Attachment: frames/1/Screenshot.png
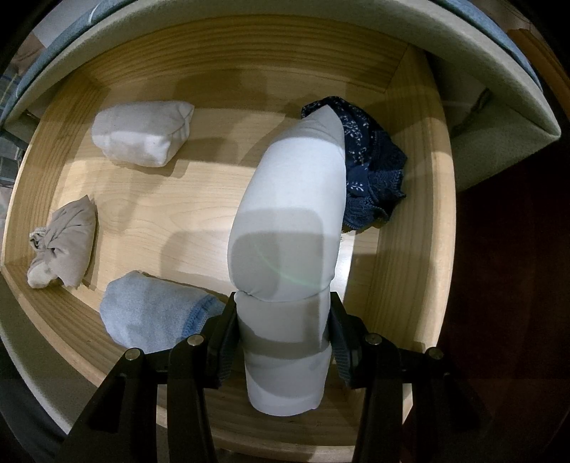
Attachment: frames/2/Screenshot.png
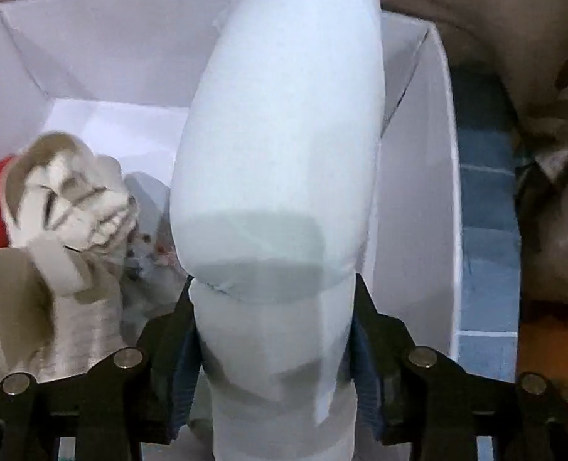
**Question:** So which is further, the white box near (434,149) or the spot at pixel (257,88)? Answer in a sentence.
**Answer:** I think the white box near (434,149).

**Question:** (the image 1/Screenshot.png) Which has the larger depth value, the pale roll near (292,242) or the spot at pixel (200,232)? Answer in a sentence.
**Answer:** It's the spot at pixel (200,232).

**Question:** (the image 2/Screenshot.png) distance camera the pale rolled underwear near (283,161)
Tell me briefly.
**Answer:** About 7.9 cm from the camera.

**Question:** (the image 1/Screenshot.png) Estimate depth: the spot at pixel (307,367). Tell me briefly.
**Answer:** Maybe 9.3 cm.

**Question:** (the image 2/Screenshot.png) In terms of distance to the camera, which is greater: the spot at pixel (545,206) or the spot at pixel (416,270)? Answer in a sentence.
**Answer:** The spot at pixel (545,206) is the more distant one.

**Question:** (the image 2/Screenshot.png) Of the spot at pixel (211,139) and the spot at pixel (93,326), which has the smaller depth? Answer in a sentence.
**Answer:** The spot at pixel (211,139) is the nearer one.

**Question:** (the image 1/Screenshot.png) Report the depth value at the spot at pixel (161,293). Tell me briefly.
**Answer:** Maybe 12.8 cm.

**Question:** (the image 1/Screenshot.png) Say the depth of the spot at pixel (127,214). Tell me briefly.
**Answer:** About 16.1 cm.

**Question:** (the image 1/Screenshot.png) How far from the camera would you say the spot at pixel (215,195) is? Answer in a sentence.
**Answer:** I'd estimate 16.1 cm.

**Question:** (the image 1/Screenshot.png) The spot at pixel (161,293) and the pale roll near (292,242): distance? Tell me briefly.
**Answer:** Around 10.1 cm.

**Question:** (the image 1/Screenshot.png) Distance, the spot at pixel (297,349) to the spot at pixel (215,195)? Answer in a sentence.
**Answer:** They're about 12.4 cm apart.

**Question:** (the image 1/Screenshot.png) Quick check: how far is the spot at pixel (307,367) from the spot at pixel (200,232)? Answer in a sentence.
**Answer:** It comes to 11.8 cm.

